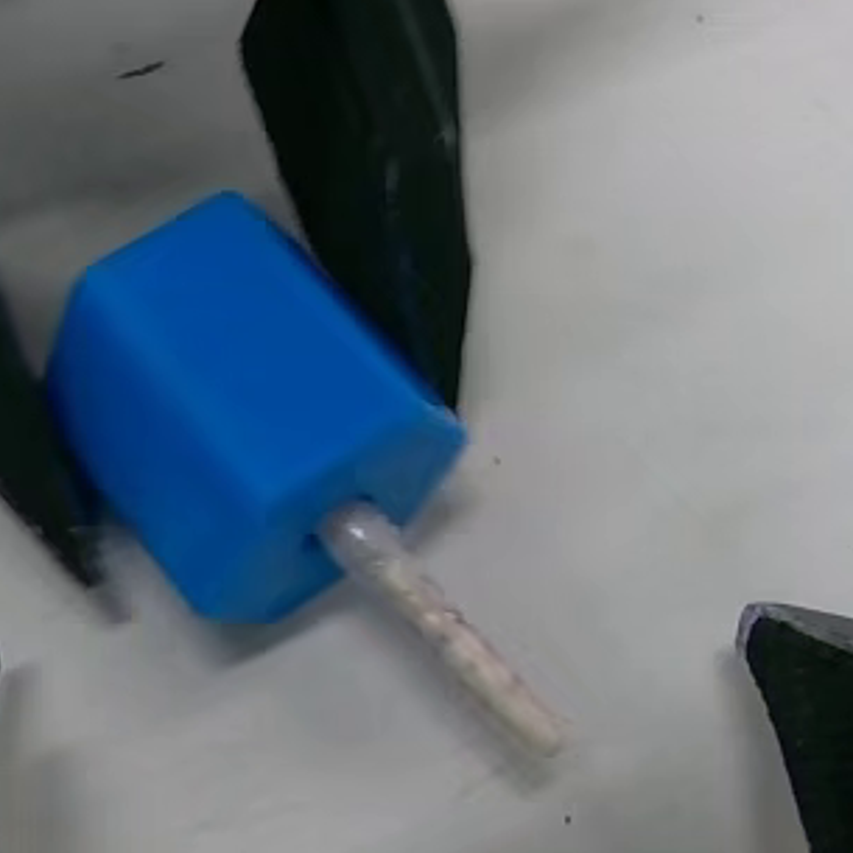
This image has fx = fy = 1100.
The width across the light blue block located at (x=225, y=395) works out to 1.2 inches.
The range from the camera to the light blue block located at (x=225, y=395) is 3.9 inches.
